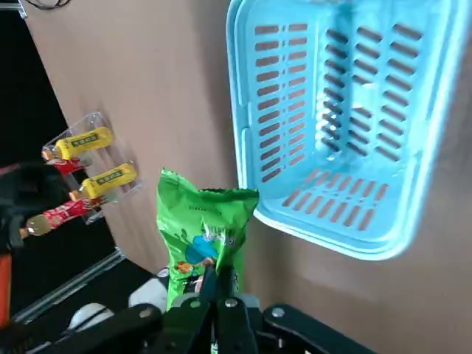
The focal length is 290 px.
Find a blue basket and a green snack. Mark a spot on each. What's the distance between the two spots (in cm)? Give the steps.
Blue basket: at (341, 84), depth ≈ 45.4 cm
Green snack: at (202, 223), depth ≈ 14.3 cm
Offset in the image plane ≈ 25.3 cm
Depth offset = 45.4 − 14.3 = 31.1 cm
Straight-line distance = √(offset in the image plane² + depth offset²) = √(25.3² + 31.1²) = 40.1 cm
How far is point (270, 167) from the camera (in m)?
0.454
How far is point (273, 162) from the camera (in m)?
0.458
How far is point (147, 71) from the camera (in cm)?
74.8
